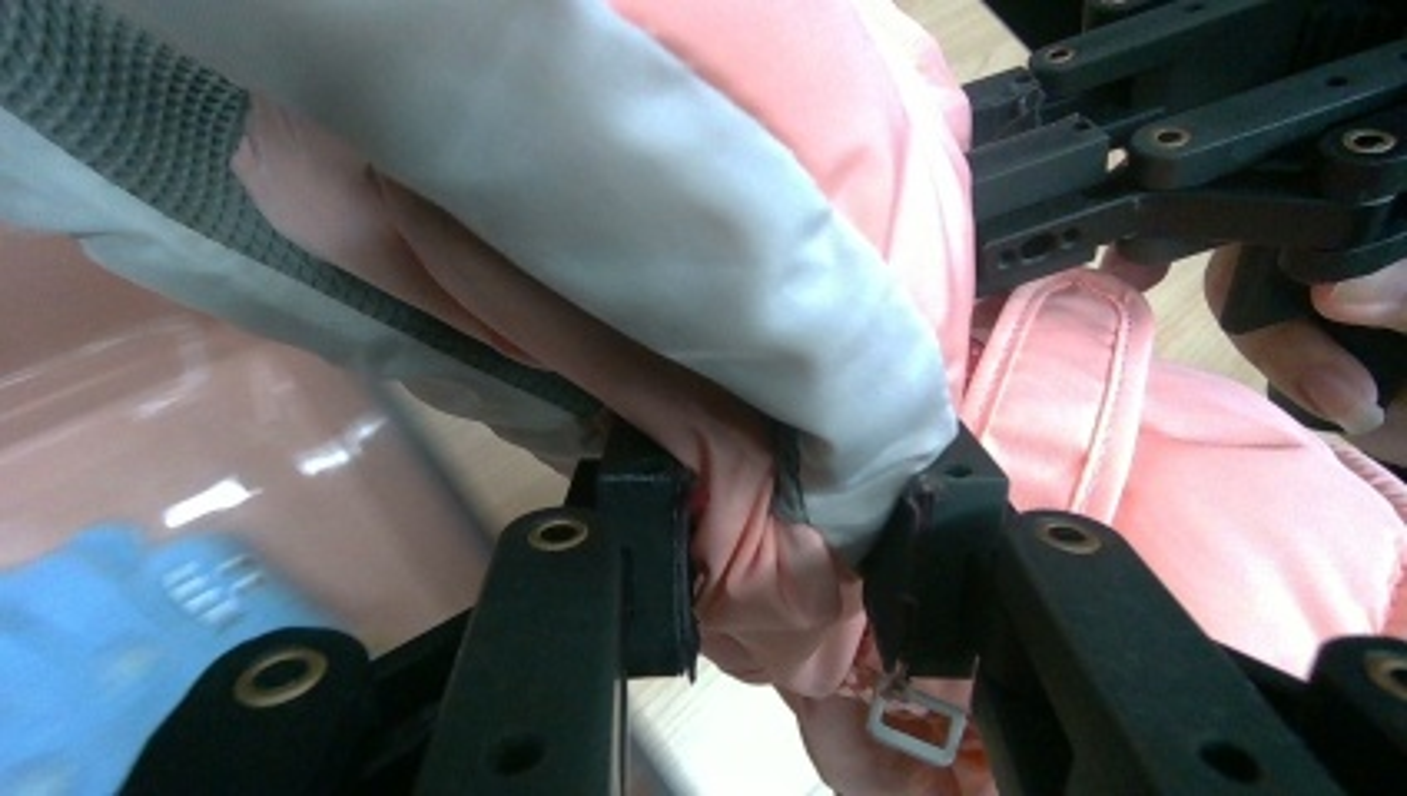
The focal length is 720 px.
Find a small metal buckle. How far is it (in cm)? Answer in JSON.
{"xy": [897, 691], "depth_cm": 9.2}
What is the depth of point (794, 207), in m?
0.061
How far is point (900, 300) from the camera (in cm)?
7.1
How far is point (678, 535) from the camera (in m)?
0.080
